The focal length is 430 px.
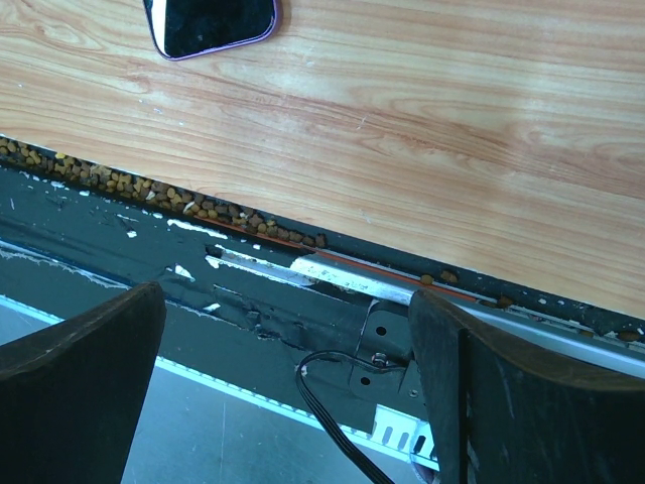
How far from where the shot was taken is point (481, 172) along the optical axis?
0.704ft

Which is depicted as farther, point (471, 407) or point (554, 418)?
point (471, 407)

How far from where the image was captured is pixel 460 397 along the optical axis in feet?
0.327

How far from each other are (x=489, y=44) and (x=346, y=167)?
86 millimetres

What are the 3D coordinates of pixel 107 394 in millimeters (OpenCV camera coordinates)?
(-53, 38, 104)

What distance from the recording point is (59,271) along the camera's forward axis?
318 mm

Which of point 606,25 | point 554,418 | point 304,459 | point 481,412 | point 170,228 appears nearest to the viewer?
point 554,418

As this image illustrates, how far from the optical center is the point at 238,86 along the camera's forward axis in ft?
0.752

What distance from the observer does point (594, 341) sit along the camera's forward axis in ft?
0.777

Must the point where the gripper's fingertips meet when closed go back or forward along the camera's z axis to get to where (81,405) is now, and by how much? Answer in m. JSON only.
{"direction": "back", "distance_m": 0.057}

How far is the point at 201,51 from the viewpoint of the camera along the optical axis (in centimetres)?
21.5

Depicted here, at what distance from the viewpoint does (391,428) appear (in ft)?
0.960

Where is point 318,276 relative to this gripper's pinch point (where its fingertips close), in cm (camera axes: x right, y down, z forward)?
(1.1, 0.4, 11.5)

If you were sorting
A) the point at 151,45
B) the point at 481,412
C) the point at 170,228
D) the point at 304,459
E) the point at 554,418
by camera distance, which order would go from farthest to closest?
the point at 304,459 → the point at 170,228 → the point at 151,45 → the point at 481,412 → the point at 554,418

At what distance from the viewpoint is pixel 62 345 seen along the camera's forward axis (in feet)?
0.287

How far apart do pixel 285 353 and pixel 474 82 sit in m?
0.198

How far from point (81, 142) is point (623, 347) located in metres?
0.340

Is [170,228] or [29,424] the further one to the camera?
[170,228]

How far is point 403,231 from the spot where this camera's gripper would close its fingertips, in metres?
0.107

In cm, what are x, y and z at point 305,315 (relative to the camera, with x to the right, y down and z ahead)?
(-1.1, 4.7, 27.6)

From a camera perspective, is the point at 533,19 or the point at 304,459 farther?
the point at 304,459

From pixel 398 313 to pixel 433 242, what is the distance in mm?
47

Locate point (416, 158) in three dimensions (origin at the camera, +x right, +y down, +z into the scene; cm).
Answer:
(4.7, -4.2, 22.0)

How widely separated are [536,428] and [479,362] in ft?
0.073

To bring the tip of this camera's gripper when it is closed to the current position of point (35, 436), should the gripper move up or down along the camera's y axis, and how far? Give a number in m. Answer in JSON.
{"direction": "down", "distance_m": 0.019}

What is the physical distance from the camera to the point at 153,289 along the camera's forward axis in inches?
5.40

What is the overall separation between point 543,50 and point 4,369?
217mm
